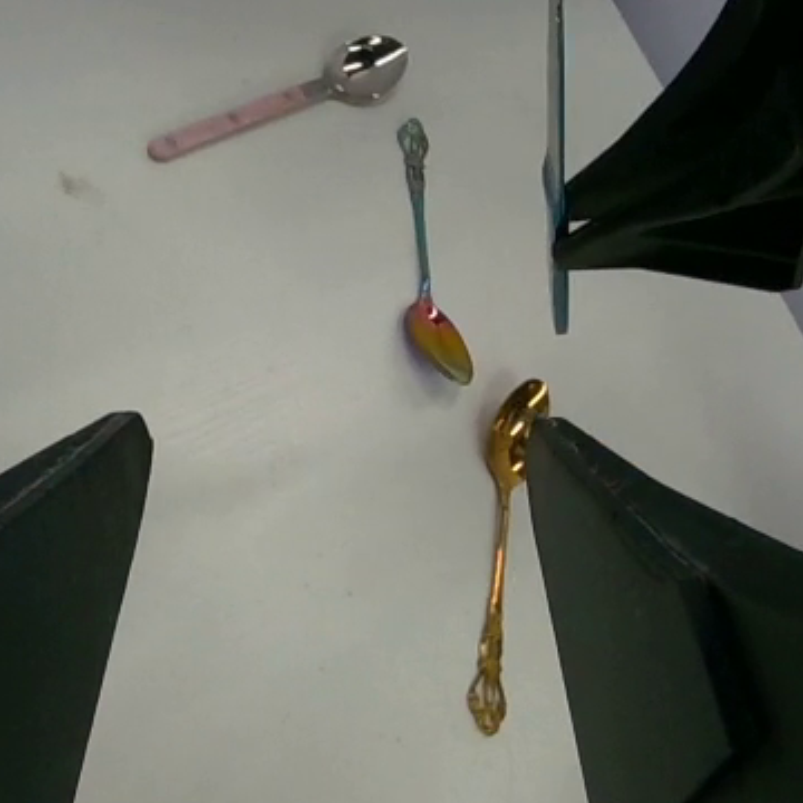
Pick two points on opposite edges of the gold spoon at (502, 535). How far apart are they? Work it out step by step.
True size: about 19.5 cm
Edges: (476, 724), (523, 384)
Apparent size = sqrt((523 - 476)^2 + (724 - 384)^2) = 343 px
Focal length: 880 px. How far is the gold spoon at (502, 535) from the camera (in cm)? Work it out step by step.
Distance = focal length * true size / apparent size = 880 * 19.5 / 343 = 50.0 cm
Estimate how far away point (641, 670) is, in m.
0.091
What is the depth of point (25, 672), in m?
0.098
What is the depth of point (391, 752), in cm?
42.1
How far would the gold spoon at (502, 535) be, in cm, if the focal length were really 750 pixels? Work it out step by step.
Distance = focal length * true size / apparent size = 750 * 19.5 / 343 = 42.6 cm
